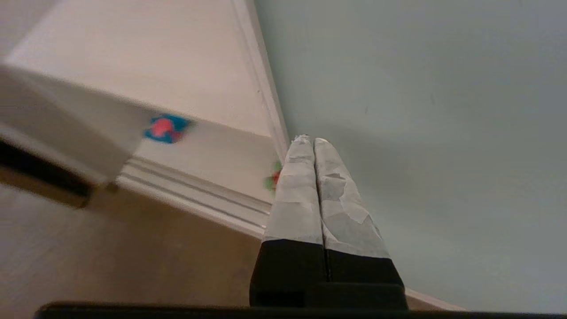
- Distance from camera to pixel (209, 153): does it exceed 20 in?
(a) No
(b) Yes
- b
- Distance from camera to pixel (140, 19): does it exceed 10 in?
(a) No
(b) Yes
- b
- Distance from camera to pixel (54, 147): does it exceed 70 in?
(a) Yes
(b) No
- b
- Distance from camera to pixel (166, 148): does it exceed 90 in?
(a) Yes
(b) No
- b
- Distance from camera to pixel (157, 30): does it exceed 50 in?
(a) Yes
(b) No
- b
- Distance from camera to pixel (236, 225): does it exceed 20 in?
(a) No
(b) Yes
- b
